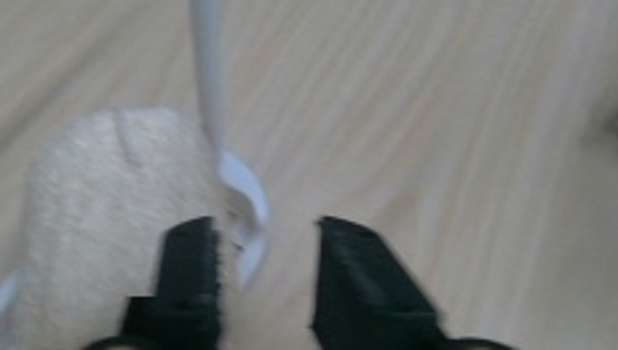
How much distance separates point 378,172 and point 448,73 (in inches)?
2.67

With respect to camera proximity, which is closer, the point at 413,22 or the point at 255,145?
the point at 255,145

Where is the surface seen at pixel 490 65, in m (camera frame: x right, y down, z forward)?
(0.081, -0.049, 0.287)

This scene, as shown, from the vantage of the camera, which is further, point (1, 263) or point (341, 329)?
point (1, 263)

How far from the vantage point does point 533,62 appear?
11.42 inches

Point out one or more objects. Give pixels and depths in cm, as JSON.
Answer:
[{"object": "roll", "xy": [92, 231], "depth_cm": 13.4}]

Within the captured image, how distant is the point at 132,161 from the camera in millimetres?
147

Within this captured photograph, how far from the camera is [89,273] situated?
0.125 meters

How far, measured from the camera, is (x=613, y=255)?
231 mm

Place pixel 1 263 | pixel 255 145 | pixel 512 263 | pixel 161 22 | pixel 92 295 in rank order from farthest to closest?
pixel 161 22 → pixel 255 145 → pixel 512 263 → pixel 1 263 → pixel 92 295

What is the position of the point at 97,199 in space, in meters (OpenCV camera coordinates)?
(-0.053, 0.006, 0.141)

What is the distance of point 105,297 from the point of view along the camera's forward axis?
0.391 feet

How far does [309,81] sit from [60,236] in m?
0.159

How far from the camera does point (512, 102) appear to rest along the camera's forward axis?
0.274 m

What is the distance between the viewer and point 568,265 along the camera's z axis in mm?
227

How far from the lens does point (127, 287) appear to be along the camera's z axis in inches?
4.74

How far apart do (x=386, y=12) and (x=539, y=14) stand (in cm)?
7.4

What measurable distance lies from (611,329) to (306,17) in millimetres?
187
